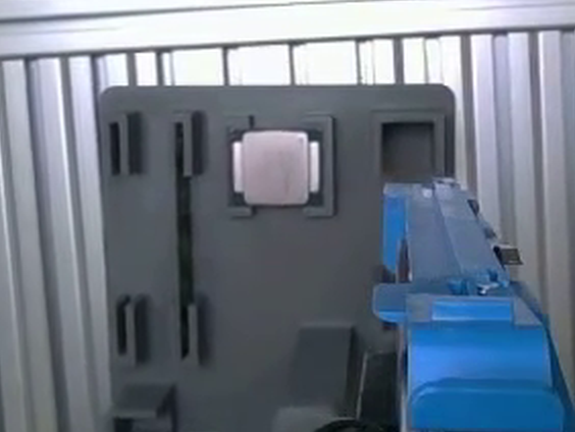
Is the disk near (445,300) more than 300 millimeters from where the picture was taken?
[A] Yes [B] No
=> [B] No
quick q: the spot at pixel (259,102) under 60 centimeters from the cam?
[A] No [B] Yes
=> [B] Yes
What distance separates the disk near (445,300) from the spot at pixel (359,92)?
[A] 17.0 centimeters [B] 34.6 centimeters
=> [B] 34.6 centimeters
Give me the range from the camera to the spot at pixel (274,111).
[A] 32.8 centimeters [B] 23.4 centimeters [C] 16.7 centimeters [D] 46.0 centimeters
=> [D] 46.0 centimeters
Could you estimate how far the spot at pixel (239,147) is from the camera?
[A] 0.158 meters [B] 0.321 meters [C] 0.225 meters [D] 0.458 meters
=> [D] 0.458 meters
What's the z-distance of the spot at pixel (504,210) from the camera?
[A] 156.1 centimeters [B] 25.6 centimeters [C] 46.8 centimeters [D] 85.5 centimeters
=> [C] 46.8 centimeters
